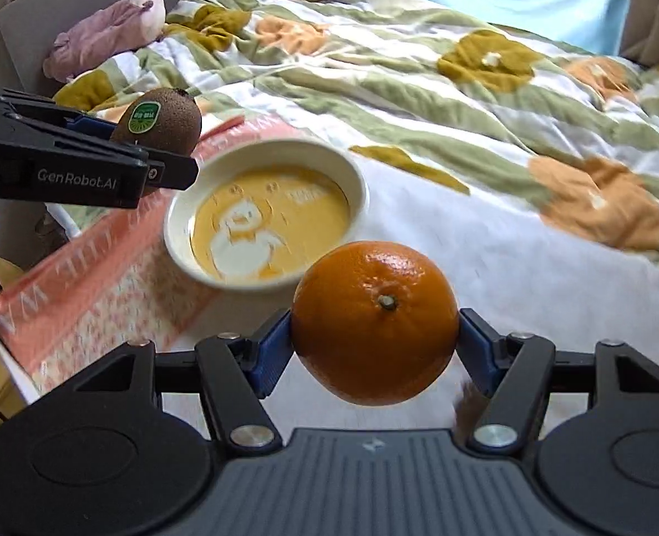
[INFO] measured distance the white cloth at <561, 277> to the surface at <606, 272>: 5.3 centimeters
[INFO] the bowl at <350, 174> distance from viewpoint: 40.5 centimeters
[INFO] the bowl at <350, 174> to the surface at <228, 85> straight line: 76.2 centimeters
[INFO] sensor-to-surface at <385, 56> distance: 95.1 centimeters
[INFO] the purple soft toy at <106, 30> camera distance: 93.7 centimeters
